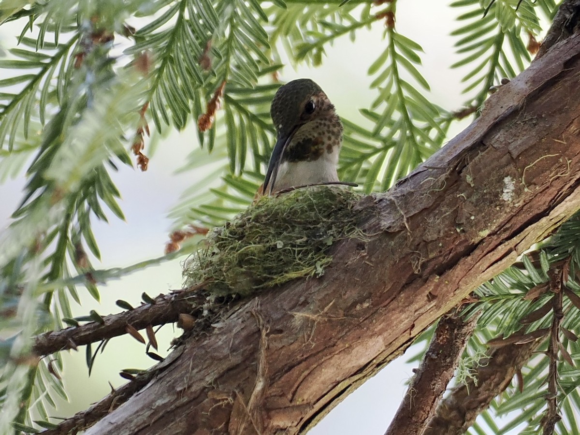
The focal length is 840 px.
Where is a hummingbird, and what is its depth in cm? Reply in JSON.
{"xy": [303, 137], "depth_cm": 26.4}
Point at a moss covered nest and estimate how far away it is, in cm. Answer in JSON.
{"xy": [275, 241], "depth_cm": 19.4}
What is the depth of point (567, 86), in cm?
17.1
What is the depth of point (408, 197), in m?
0.17
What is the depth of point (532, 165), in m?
0.17
